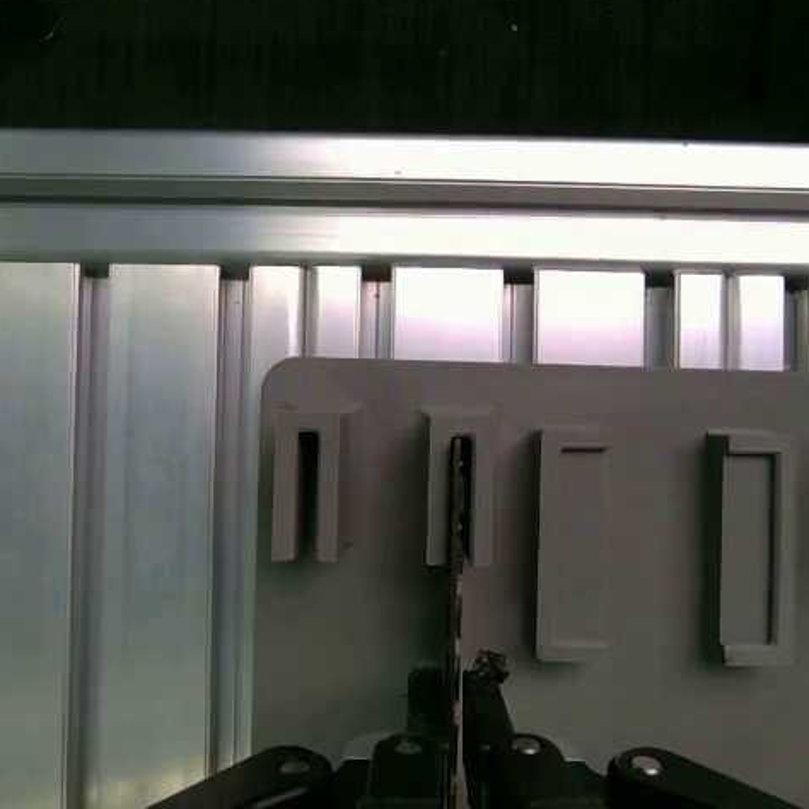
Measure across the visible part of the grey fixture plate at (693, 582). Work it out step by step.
True span ≈ 10.6 cm
Edges: (602, 764), (614, 370)
Span in the image = √((614 - 602)² + (764 - 370)²) = 394 px
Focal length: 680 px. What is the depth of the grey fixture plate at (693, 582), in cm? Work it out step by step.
Distance = focal length · true span / span in the image = 680 · 10.6 / 394 = 18.3 cm
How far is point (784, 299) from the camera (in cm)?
19.2
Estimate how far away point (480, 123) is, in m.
1.001
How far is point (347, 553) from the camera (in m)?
0.180
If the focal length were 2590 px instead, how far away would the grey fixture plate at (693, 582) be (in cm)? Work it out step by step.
Distance = focal length · true span / span in the image = 2590 · 10.6 / 394 = 69.7 cm
